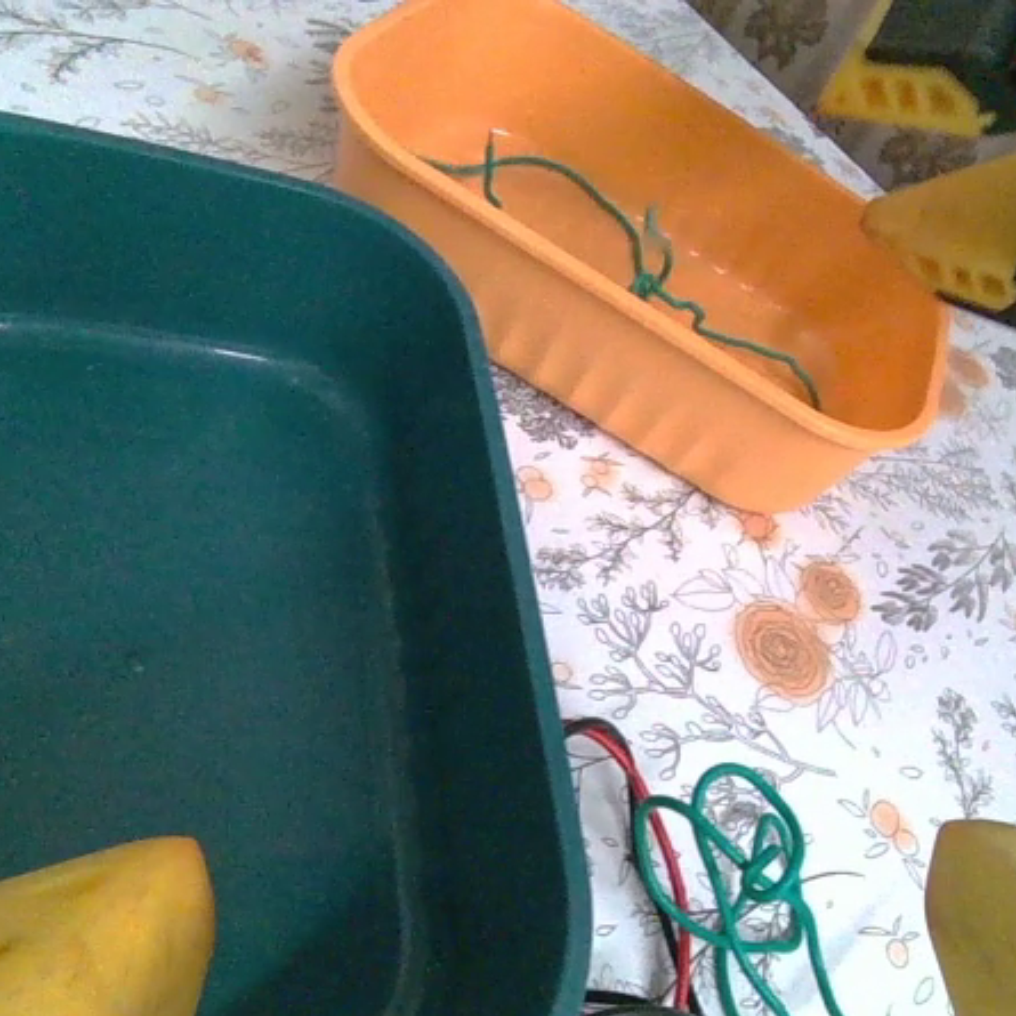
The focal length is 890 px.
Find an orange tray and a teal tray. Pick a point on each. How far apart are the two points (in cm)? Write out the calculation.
Orange tray: pixel (706, 434), depth ≈ 31.2 cm
Teal tray: pixel (510, 528), depth ≈ 21.0 cm
Difference in the image plane ≈ 7.3 cm
Depth difference = 31.2 − 21.0 = 10.2 cm
Distance = √(difference in the image plane² + depth difference²) = √(7.3² + 10.2²) = 12.5 cm
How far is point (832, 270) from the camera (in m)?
0.40
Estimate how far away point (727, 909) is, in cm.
24.8
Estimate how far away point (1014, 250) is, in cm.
26.5
